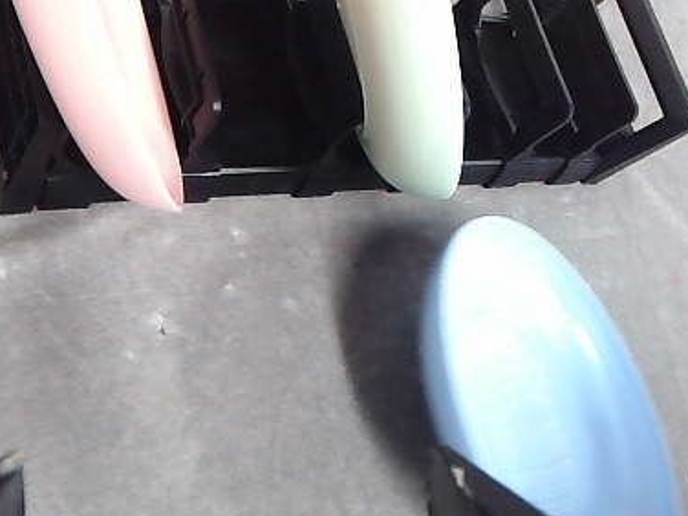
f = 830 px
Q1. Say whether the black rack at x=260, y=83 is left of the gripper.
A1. no

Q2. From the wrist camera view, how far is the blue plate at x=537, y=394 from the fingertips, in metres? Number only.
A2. 0.386

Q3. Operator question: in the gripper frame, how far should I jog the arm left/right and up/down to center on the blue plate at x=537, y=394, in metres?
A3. right: 0.172, then down: 0.154

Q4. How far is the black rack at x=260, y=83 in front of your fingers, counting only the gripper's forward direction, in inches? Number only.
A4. 14.1

